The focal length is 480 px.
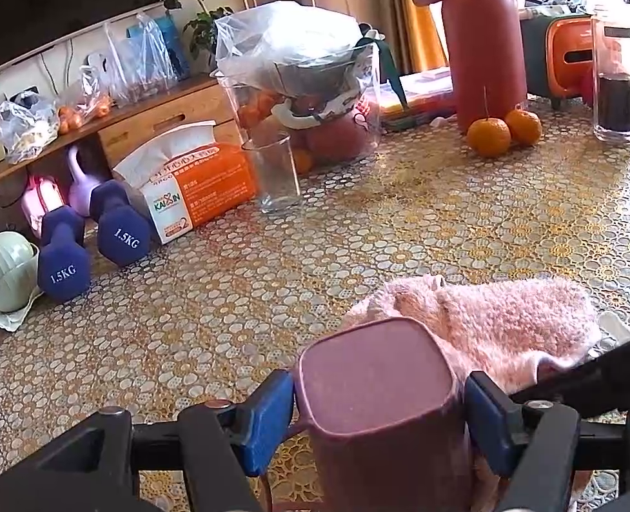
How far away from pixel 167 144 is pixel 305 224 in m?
0.190

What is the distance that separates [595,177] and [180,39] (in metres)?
1.771

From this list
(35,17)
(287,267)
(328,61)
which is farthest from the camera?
(35,17)

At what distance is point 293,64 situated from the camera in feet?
1.675

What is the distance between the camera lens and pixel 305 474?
0.799ft

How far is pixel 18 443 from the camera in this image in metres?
0.306

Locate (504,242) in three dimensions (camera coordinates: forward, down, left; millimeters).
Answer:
(384, -12, -158)

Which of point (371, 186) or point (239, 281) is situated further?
point (371, 186)

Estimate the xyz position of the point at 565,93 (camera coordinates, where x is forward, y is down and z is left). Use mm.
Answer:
(626, -248, -368)

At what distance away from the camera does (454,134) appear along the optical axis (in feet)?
2.052

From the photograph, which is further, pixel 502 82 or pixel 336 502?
pixel 502 82

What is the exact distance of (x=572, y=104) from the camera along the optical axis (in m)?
0.657

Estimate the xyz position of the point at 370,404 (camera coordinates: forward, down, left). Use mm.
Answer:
(141, 45, -16)

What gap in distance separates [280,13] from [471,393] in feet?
1.629

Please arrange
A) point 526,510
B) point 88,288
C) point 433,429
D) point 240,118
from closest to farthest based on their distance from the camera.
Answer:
point 526,510
point 433,429
point 88,288
point 240,118

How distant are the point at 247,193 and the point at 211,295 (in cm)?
18.3

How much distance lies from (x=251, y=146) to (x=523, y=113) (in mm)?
324

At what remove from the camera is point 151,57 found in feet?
5.356

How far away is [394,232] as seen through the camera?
1.445 ft

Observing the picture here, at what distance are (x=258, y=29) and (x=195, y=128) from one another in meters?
0.132

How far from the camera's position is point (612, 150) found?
493mm

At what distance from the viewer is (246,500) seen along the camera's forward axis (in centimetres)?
6.7

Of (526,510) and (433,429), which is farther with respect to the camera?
(433,429)
